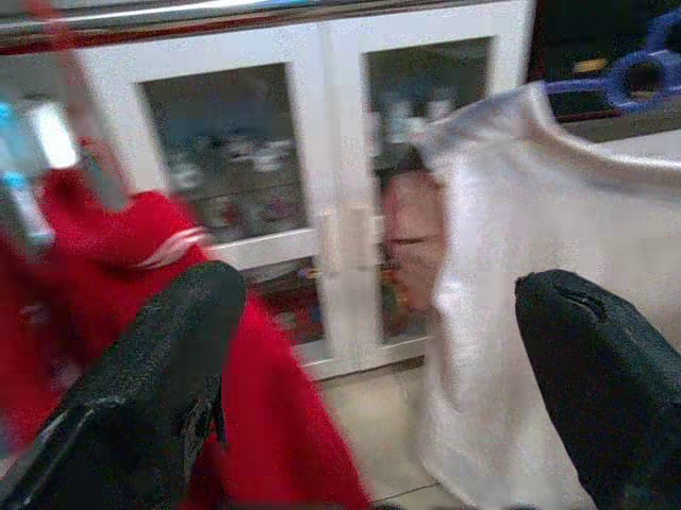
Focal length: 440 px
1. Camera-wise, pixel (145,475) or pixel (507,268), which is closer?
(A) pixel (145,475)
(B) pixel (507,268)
(A)
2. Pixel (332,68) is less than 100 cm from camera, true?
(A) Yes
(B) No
(A)
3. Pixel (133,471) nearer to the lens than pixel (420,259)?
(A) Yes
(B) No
(A)
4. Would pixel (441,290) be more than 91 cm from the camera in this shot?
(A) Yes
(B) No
(B)
